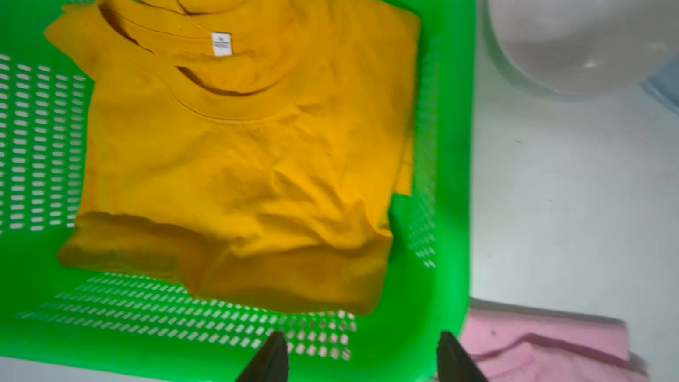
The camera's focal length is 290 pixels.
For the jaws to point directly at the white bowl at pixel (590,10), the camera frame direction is up.
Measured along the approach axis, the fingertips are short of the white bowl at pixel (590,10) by 19cm.
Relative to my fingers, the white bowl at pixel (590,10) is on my right.
